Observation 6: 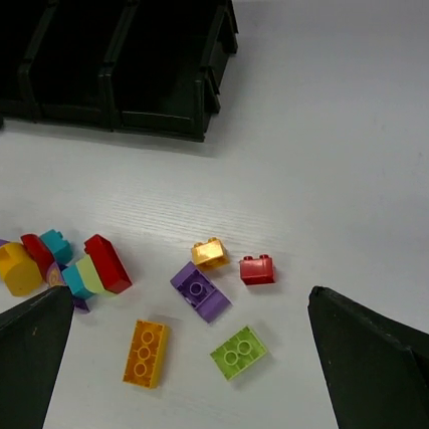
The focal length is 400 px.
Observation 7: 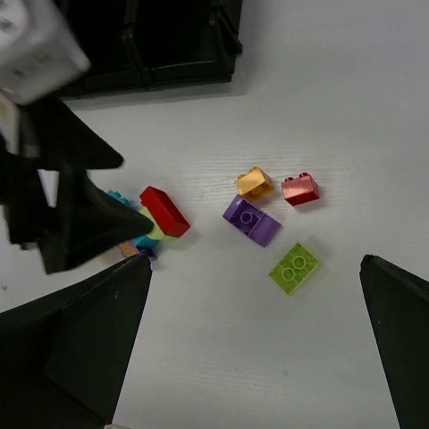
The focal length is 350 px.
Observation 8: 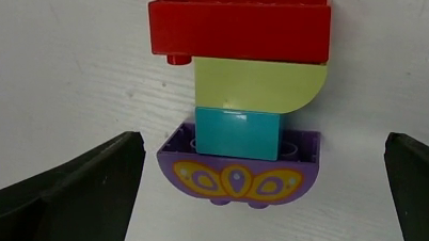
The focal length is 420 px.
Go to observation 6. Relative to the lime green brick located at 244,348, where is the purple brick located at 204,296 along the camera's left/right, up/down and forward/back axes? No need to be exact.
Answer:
4 cm left, then 5 cm up, then 3 cm forward.
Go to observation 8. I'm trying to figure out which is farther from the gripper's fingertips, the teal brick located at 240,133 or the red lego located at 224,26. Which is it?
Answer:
The red lego.
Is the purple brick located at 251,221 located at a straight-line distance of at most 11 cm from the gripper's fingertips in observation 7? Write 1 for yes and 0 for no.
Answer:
0
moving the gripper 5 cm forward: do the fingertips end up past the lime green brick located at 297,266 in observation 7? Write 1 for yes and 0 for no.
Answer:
0
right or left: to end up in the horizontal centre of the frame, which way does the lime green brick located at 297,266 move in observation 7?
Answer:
Left.
